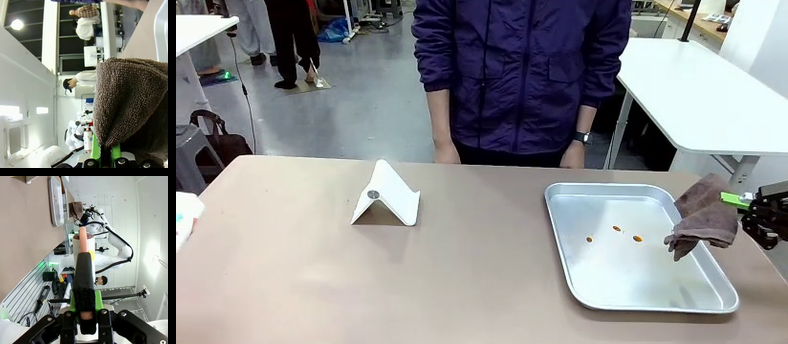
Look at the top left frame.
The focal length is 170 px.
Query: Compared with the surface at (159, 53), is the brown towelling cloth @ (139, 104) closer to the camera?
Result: Yes
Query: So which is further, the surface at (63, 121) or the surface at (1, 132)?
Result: The surface at (63, 121)
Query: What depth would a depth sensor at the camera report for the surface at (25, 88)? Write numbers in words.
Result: Eleven feet
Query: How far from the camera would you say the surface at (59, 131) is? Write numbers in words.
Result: Eighteen feet
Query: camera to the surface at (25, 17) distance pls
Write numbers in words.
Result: Nineteen feet
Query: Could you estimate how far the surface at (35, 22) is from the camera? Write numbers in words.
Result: Nineteen feet
